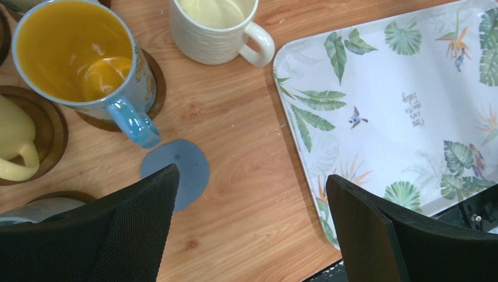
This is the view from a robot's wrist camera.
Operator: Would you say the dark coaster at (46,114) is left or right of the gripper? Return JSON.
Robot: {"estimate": "left"}
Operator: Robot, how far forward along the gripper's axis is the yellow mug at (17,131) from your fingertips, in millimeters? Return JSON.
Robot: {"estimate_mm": 76}
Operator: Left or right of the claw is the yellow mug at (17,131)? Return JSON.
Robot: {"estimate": "left"}
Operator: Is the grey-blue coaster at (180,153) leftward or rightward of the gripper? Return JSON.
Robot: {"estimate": "left"}
